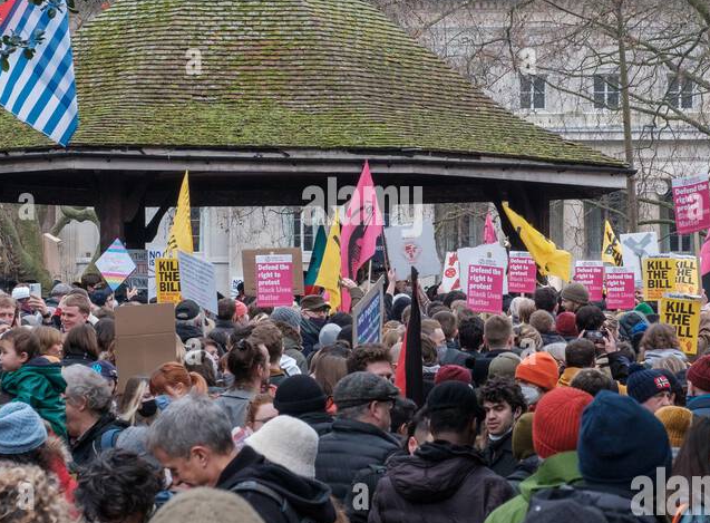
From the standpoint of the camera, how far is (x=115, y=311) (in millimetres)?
11046

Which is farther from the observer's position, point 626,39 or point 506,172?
point 626,39

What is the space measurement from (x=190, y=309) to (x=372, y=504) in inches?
357

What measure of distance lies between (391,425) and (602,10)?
980 inches

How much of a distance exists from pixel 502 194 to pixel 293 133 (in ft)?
12.1

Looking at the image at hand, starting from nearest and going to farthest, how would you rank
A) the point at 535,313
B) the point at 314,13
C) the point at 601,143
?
the point at 535,313
the point at 314,13
the point at 601,143

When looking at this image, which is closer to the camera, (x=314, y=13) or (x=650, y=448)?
(x=650, y=448)

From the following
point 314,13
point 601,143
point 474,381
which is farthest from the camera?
point 601,143

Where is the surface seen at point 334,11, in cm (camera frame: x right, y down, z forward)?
(-24, -301, 2025)

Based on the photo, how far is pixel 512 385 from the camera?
25.9ft

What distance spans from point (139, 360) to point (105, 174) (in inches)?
336

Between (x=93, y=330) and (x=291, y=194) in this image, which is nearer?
(x=93, y=330)

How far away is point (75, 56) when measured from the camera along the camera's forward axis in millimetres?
20856

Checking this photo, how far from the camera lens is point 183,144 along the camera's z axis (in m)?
18.2

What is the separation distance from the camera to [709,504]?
5.85 meters

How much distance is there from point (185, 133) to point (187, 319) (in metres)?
3.86

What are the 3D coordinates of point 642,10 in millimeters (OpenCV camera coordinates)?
(5826, -5080, 34033)

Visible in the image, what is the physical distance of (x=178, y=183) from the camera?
2056cm

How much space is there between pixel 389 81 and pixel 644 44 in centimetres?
1448

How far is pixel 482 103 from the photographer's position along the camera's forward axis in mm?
21179

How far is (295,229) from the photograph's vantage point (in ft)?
173

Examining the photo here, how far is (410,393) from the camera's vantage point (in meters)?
9.50

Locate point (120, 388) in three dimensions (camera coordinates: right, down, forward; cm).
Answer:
(-147, 80, 1058)
